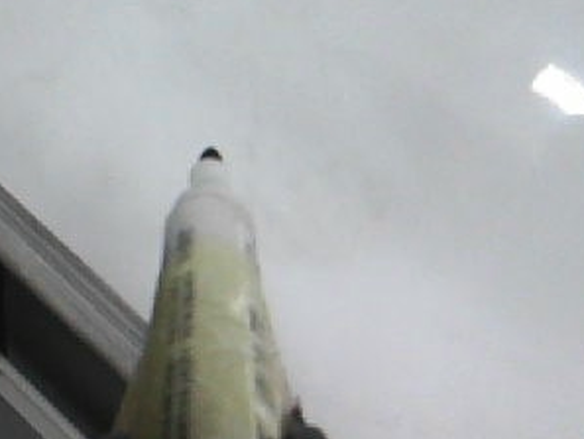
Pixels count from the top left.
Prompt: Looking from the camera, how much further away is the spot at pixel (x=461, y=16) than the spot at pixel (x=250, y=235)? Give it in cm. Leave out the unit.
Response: 9.7

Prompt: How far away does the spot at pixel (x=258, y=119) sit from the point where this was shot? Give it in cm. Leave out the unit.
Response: 27.8

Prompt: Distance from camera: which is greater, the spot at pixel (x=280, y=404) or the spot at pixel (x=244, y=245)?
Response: spot at pixel (x=244, y=245)

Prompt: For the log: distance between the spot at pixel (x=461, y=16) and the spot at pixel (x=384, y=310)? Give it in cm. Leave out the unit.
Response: 8.2

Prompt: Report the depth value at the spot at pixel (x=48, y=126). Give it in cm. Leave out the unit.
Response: 30.4

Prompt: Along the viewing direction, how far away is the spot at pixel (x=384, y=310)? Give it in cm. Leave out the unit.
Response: 27.6

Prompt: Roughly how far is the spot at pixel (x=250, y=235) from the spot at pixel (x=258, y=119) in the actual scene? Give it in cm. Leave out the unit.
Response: 12.7

